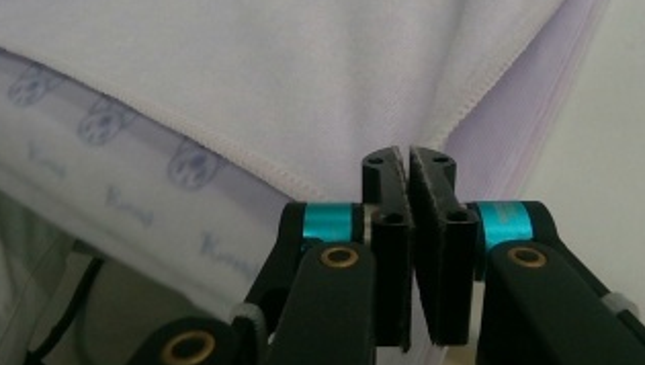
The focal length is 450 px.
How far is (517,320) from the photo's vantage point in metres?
0.061

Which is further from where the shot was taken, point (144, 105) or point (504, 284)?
point (144, 105)

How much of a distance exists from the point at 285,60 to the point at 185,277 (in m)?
0.086

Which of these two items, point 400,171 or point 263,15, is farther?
point 263,15

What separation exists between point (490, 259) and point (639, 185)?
93 millimetres

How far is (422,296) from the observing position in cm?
8.6

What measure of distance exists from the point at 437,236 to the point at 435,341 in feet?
0.066

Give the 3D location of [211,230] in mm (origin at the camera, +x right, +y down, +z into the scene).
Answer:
(-31, 14, 129)

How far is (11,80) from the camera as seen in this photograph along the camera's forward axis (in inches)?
7.71

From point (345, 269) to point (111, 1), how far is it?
203 mm

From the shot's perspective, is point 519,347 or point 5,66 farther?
point 5,66

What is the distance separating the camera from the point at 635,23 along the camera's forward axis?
0.536ft

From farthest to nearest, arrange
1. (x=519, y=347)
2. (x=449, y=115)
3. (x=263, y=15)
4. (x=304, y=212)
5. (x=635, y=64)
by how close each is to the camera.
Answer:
(x=263, y=15)
(x=635, y=64)
(x=449, y=115)
(x=304, y=212)
(x=519, y=347)

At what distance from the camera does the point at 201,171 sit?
143 mm

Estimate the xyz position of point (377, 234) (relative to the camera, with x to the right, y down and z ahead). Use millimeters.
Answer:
(10, 9, 79)

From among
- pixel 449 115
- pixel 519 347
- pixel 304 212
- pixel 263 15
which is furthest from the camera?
pixel 263 15

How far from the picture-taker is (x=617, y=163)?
134 mm

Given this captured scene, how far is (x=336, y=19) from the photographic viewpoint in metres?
0.175

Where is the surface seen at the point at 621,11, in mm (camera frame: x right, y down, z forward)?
(121, -69, 168)

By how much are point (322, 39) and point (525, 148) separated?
3.33 inches

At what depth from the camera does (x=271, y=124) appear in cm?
14.8

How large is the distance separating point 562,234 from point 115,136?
0.508 ft

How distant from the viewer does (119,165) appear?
6.28 inches
